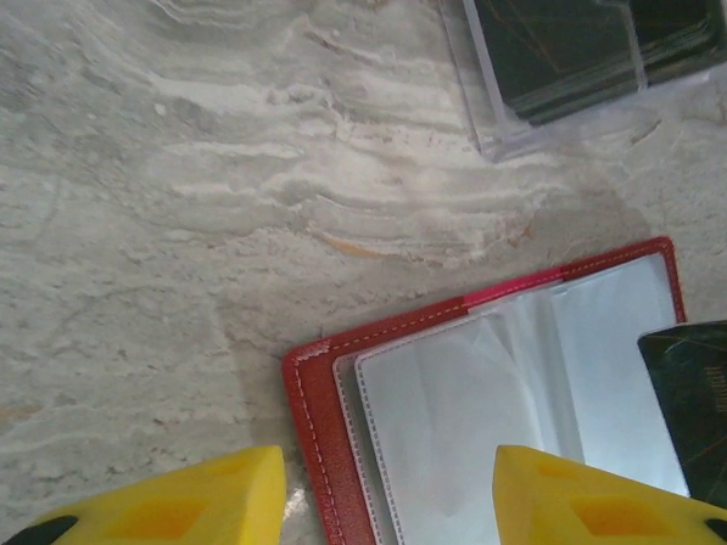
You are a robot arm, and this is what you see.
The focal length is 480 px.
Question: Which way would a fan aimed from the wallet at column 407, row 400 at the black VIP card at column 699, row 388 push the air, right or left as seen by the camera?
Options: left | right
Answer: right

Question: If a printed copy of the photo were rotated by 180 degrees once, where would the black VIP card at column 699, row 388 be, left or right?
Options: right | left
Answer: left

